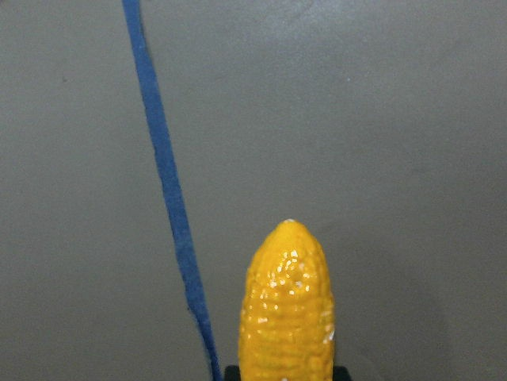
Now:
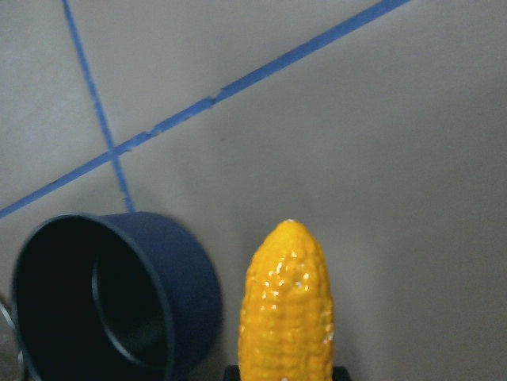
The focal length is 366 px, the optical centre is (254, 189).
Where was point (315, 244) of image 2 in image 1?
moved
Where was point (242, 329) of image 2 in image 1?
moved
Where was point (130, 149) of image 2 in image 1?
out of view
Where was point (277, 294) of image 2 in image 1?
moved
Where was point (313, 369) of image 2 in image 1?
moved
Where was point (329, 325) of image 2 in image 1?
moved
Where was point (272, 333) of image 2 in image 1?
moved
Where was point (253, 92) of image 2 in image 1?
out of view
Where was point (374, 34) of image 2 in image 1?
out of view
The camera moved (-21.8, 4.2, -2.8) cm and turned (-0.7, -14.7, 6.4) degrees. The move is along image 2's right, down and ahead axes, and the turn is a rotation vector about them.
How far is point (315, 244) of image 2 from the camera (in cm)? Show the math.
Match in image 1: it moved, so can't triangulate
Depth by eye ≈ 14.8 cm
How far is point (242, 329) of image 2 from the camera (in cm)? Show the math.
Match in image 1: it moved, so can't triangulate
Depth by eye ≈ 14.4 cm
